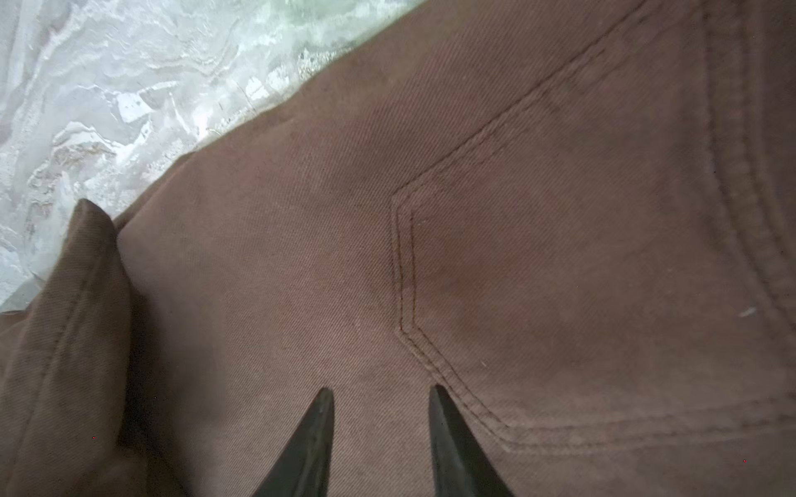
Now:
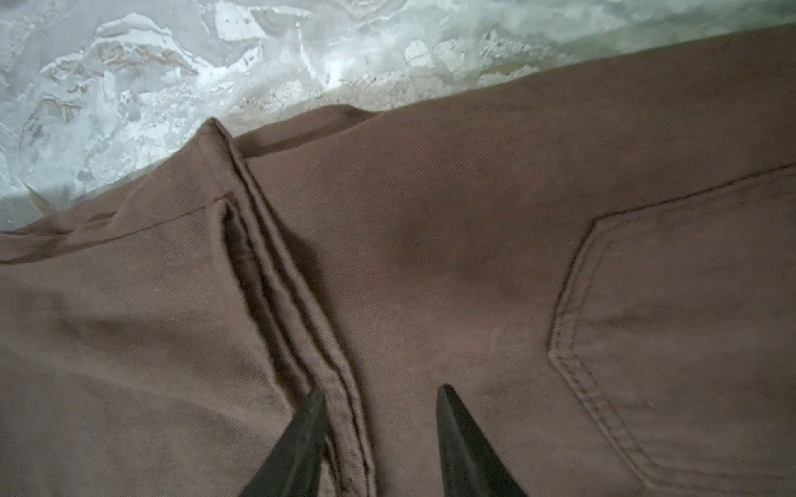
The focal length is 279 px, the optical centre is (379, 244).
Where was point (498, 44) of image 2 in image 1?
[310, 59]
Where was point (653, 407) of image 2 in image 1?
[491, 366]
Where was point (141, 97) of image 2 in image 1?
[85, 184]
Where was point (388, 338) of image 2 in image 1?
[275, 343]
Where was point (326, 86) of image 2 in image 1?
[198, 137]
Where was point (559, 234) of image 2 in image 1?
[373, 216]
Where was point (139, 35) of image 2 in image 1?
[76, 137]
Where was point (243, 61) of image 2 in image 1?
[141, 135]
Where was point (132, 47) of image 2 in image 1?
[74, 148]
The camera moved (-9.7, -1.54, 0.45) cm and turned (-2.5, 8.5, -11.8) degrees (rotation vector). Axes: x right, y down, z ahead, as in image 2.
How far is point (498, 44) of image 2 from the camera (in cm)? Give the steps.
Match in image 1: (310, 59)
Lens distortion: small, but non-square pixels can throw off triangulation
Depth by eye ~ 13.7 cm
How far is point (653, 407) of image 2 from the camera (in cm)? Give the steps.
Match in image 1: (491, 366)
Lens distortion: small, but non-square pixels can throw off triangulation
Depth by eye ~ 11.7 cm
